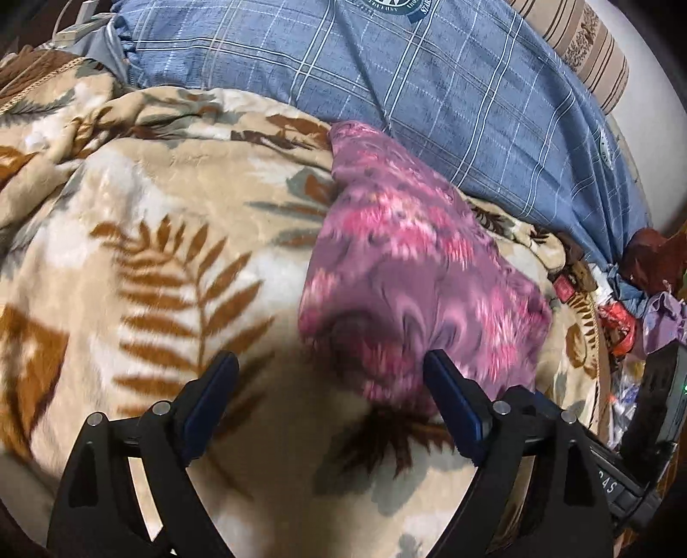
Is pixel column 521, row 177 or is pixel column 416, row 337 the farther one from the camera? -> pixel column 521, row 177
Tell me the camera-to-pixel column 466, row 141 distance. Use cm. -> 33.7
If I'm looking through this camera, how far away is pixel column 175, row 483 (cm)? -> 4.3
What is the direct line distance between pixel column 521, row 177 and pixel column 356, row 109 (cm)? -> 30.7
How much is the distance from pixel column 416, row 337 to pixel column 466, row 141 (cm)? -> 38.0
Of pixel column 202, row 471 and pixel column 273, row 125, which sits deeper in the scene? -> pixel column 273, row 125
